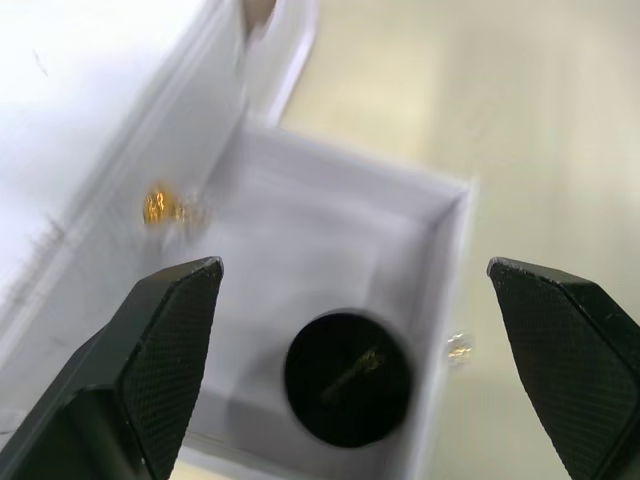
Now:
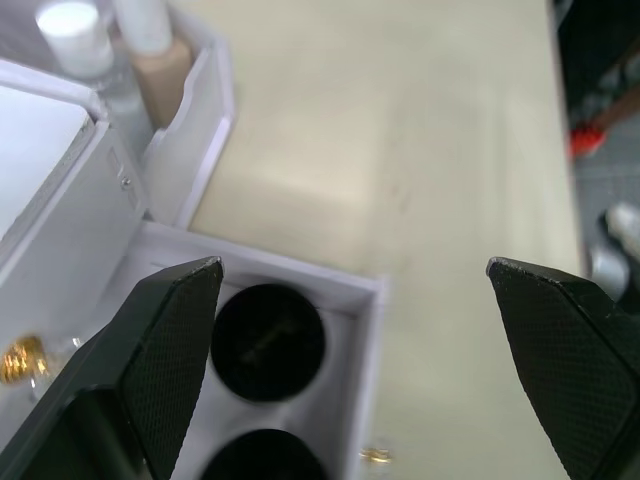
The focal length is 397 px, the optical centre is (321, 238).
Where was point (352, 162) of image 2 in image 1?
[429, 92]
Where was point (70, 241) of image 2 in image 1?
[198, 107]
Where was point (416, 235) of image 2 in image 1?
[491, 165]
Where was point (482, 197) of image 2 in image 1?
[561, 134]
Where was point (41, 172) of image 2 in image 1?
[185, 31]
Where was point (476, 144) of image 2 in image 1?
[558, 82]
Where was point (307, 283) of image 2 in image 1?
[391, 190]
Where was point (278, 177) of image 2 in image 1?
[356, 102]
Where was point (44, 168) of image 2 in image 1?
[187, 28]
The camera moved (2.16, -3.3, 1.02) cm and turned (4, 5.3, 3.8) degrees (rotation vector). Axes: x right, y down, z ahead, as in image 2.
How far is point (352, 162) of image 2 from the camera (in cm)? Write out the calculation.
Same point in image 1: (429, 92)
Lens distortion: small
Without the rotation = (429, 92) rotated by (-4, -5.3, -3.8) degrees = (380, 120)
Disparity in y = 120 - 162 = -42 px
Pixels from centre = 120 - 238 = -118 px
Depth = (focal length × move down - pixels from centre × move ahead) / disparity = (397 × (-3.3) - (-118) × 1.02) / (-42) = (-1310.1 - (-120.36)) / (-42) = -1189.74 / (-42) = 28.3 cm
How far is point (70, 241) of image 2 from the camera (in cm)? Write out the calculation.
Same point in image 1: (198, 107)
Lens distortion: small
Without the rotation = (198, 107) rotated by (-4, -5.3, -3.8) degrees = (152, 143)
Disparity in y = 143 - 241 = -98 px
Pixels from centre = 143 - 238 = -95 px
Depth = (focal length × move down - pixels from centre × move ahead) / disparity = (397 × (-3.3) - (-95) × 1.02) / (-98) = (-1310.1 - (-96.9)) / (-98) = -1213.2 / (-98) = 12.4 cm
